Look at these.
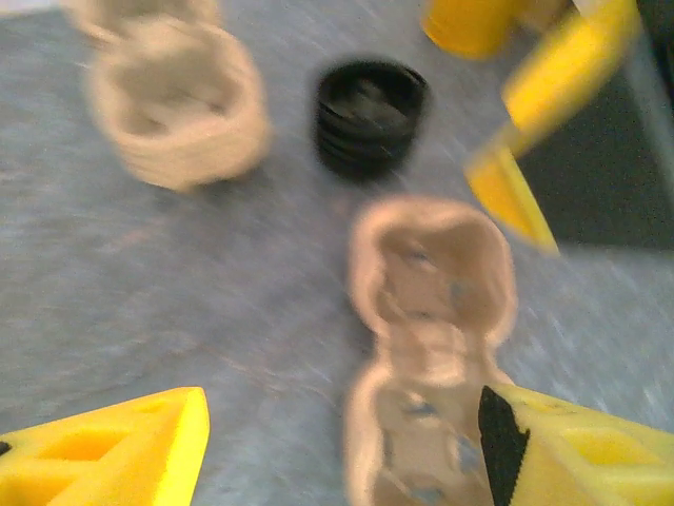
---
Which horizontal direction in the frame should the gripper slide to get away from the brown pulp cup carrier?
right
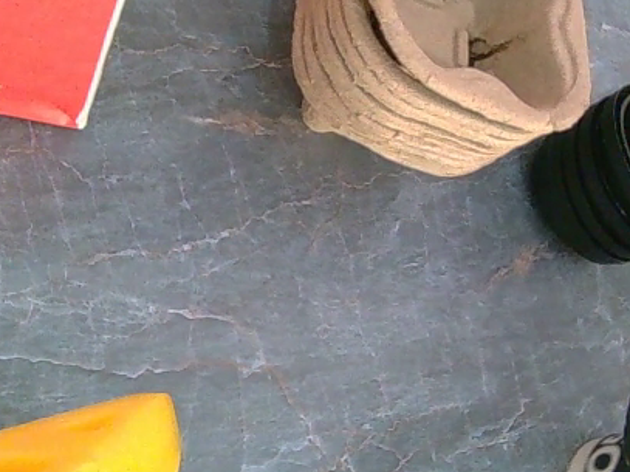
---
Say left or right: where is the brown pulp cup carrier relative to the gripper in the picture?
right
